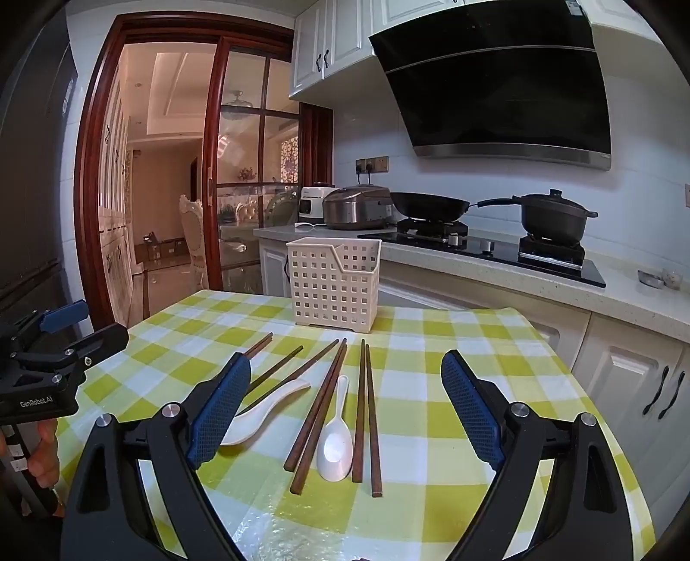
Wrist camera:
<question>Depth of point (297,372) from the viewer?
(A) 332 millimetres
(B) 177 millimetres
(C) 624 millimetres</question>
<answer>A</answer>
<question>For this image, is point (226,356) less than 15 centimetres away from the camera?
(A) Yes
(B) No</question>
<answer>B</answer>
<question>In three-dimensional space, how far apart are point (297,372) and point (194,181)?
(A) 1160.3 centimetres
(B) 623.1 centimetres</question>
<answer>B</answer>
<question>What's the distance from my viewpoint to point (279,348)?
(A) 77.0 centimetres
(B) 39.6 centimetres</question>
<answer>B</answer>
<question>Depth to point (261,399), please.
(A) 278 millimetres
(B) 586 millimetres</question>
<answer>A</answer>
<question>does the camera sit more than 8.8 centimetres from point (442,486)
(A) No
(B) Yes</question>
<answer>B</answer>
